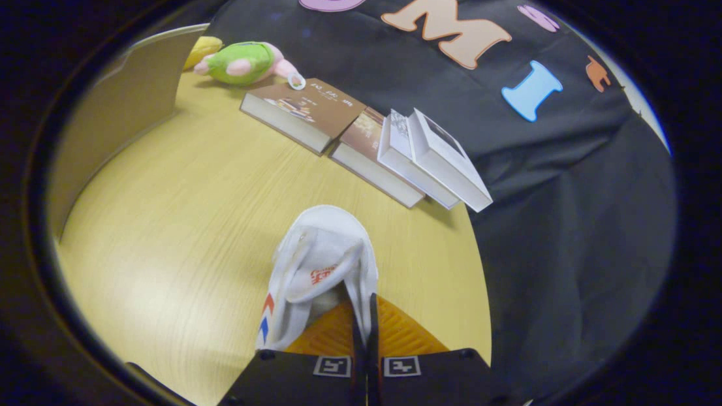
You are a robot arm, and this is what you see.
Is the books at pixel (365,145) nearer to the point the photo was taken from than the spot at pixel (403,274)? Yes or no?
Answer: No.
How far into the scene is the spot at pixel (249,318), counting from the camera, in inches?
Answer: It's roughly 5.1 inches from the lens.
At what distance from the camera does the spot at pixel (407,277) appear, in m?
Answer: Around 0.248 metres.
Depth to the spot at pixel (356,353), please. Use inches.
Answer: I'd estimate 2.9 inches.
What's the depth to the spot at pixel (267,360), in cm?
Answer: Looks like 5.8 centimetres.
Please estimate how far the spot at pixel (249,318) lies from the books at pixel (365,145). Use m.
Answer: Roughly 0.292 metres in a straight line.
